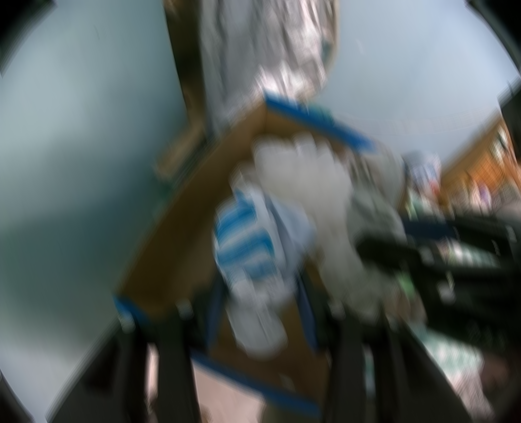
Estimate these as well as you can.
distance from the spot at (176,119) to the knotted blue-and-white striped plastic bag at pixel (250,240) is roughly 266 millimetres
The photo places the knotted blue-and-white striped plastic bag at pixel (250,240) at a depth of 90 millimetres.
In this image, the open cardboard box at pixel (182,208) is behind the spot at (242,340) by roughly 107 millimetres.
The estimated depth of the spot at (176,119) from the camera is 260 millimetres.
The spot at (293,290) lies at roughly 98 millimetres from the camera.
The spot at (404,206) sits 190 millimetres from the camera.
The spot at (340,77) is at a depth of 897 millimetres.
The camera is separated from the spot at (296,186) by 173 millimetres.
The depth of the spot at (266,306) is 90 millimetres.
